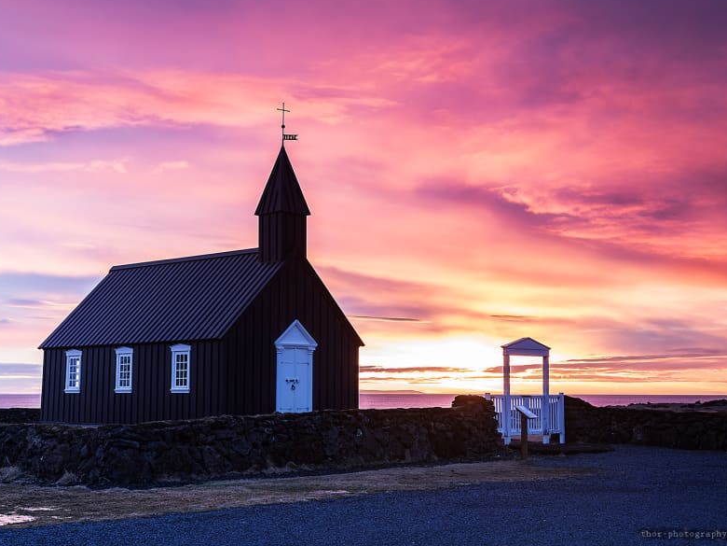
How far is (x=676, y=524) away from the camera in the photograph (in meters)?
13.8

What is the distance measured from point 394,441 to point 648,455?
7.89 metres

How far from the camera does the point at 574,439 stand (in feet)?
108

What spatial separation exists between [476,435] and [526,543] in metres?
16.7

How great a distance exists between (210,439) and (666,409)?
20075 millimetres

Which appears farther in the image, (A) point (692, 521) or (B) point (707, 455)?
(B) point (707, 455)

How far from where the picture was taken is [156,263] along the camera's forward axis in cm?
3862

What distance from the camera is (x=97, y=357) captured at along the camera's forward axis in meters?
35.0

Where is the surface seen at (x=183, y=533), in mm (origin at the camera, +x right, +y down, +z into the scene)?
(-2635, 3798, 13034)

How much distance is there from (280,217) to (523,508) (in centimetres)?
1984

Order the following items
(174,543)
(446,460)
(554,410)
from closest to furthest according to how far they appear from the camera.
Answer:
(174,543) → (446,460) → (554,410)

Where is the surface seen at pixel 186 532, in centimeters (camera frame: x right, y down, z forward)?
(-259, 381, 1310)

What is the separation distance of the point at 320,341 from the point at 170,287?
269 inches

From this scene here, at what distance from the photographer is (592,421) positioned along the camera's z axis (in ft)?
108

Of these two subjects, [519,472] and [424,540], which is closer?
[424,540]

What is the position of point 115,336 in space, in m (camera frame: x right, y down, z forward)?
(-9.63, 2.46, 34.58)

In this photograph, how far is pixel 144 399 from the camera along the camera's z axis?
32714 millimetres

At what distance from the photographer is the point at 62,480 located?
70.8 ft

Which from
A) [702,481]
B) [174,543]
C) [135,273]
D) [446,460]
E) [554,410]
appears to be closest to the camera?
[174,543]

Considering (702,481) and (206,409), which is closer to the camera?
(702,481)

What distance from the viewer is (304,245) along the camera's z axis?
33.9m

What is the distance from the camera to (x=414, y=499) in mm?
16642

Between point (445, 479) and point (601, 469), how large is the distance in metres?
4.83
